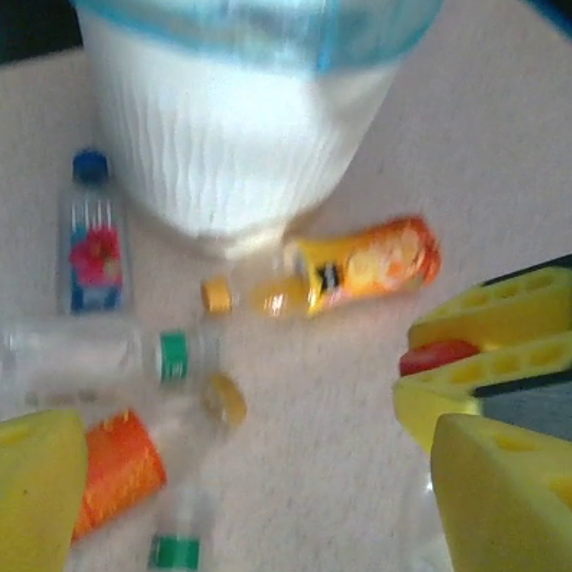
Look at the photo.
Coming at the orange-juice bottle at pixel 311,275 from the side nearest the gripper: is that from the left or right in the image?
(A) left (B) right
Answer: (A)
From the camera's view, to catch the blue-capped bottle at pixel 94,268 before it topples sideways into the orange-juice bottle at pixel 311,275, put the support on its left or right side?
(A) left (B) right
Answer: (B)
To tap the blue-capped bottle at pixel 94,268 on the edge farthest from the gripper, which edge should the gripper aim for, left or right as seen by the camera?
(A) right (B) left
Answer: (B)
